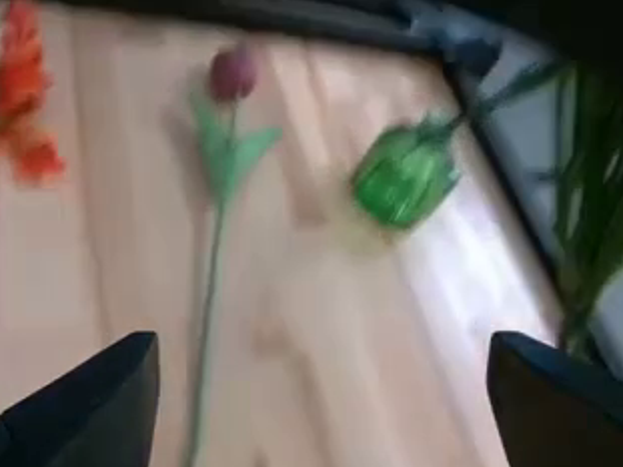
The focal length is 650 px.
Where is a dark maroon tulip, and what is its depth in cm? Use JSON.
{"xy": [231, 79], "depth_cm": 49.1}
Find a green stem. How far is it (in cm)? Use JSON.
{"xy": [223, 193], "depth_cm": 44.2}
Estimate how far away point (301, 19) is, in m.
0.577
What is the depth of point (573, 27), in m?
0.129
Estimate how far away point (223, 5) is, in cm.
54.3
